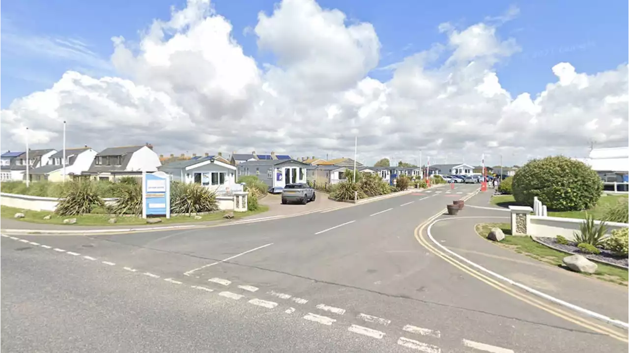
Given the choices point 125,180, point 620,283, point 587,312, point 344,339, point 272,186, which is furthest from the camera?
point 272,186

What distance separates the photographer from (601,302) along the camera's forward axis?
6.56m

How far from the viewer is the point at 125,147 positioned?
53406mm

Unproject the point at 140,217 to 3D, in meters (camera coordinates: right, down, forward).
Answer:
(-9.52, 2.24, 19.14)

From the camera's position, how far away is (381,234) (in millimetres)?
14500

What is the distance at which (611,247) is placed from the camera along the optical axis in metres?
10.4

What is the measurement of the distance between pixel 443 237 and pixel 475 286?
6.60 m

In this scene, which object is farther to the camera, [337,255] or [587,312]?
[337,255]

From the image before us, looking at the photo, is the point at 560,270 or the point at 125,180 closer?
the point at 560,270

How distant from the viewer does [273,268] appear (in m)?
8.96

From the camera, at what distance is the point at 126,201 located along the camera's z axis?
20.4m

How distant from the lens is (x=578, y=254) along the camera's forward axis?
33.6 feet

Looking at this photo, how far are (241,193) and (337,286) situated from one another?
15.8m

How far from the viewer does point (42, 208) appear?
21.9 metres

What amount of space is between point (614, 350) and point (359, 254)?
21.3 ft

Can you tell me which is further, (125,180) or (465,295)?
(125,180)

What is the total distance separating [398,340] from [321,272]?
149 inches

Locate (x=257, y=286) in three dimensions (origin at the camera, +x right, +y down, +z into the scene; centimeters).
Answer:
(-121, 234, 745)

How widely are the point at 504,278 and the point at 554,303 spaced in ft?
4.99

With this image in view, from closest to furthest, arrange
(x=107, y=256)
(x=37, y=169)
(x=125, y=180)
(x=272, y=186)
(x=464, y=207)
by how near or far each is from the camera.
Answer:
(x=107, y=256) < (x=464, y=207) < (x=125, y=180) < (x=272, y=186) < (x=37, y=169)

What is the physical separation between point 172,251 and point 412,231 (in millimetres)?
9846

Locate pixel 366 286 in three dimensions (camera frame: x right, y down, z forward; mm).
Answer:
(1107, 2356, 7480)

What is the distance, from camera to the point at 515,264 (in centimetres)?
946
